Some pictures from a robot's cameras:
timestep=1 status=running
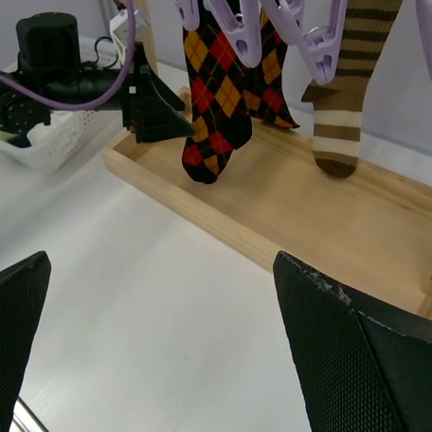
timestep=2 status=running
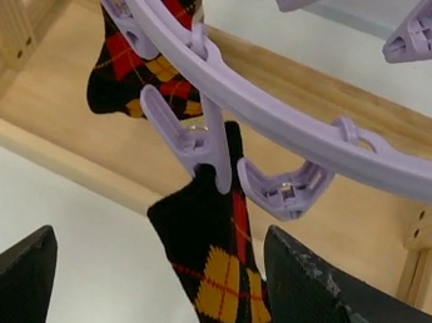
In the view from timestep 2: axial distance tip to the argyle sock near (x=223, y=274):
0.034 meters.
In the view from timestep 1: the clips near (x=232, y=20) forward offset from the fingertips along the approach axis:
0.178 meters.
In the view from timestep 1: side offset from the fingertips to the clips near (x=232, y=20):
0.046 meters right.
